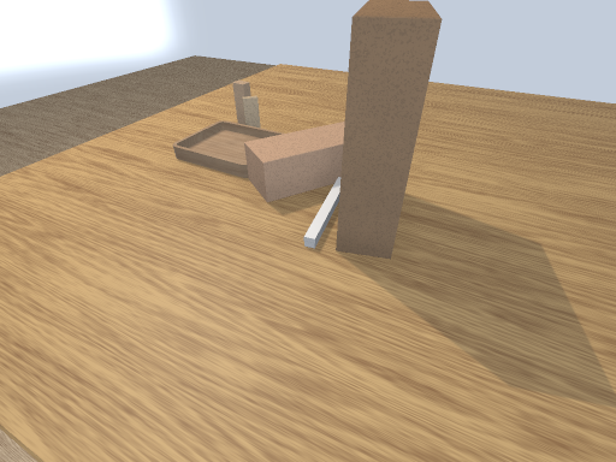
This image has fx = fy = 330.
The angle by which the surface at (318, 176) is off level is 90°.
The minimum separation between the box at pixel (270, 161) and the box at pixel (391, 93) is 1.4 centimetres.
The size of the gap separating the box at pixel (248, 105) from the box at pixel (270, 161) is 17.0 centimetres.
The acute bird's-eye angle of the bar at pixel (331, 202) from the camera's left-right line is 70°.
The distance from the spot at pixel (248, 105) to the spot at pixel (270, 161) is 25.6 centimetres.
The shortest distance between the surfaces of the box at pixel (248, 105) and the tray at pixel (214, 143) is 0.9 centimetres.
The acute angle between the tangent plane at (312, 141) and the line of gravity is 90°.
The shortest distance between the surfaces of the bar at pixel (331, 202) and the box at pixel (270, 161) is 0.6 centimetres.
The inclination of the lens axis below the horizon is 39°.
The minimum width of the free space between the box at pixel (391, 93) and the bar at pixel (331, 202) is 0.7 centimetres.
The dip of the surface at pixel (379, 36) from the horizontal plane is 90°.
